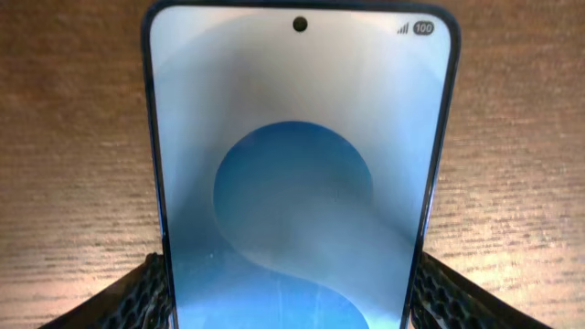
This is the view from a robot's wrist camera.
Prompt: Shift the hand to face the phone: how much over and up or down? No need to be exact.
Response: Right 0 cm, up 6 cm.

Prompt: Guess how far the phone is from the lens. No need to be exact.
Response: 7 cm.

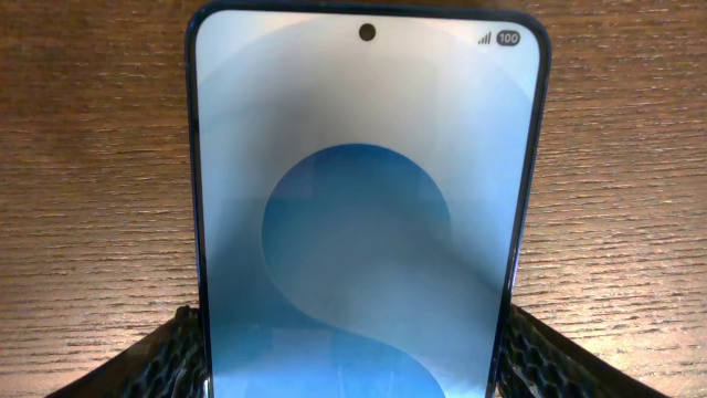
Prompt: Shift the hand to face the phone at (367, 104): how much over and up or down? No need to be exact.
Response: Right 0 cm, up 6 cm.

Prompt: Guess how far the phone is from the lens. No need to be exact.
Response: 7 cm.

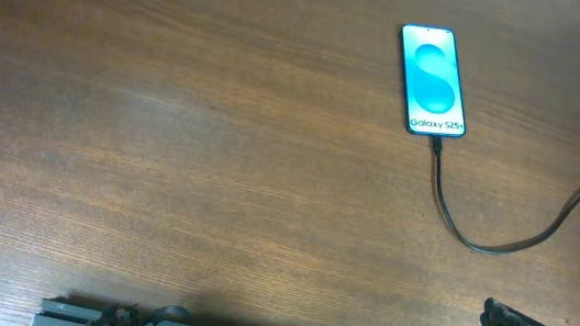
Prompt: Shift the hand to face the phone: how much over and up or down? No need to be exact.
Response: Right 15 cm, up 2 cm.

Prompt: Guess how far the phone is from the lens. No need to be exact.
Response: 46 cm.

